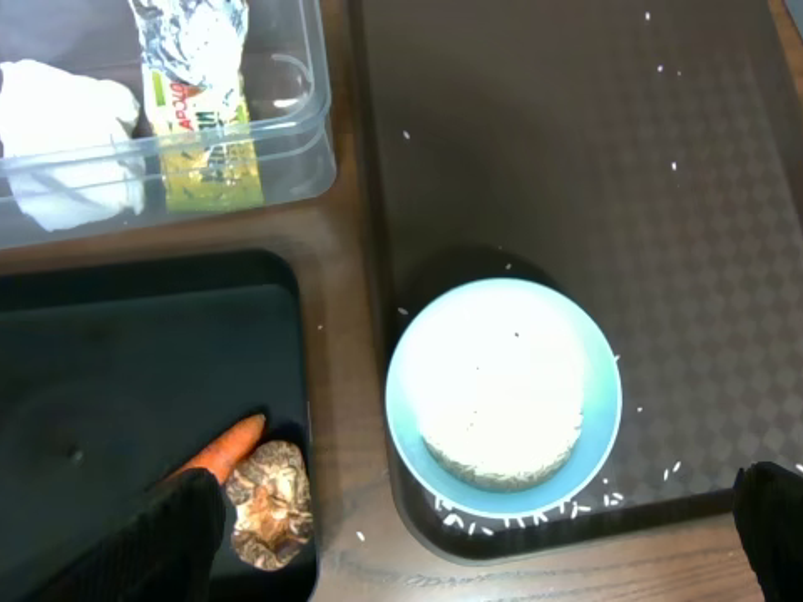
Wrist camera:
In this picture, the tissue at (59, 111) is positioned, with respect to the dark brown serving tray at (586, 151), to the left.
Vertical direction in the photo, the carrot to the dark brown serving tray at (586, 151): up.
Horizontally, the gripper falls on this side of the carrot in the photo: right
the on-screen vertical direction for getting the tissue to the carrot is down
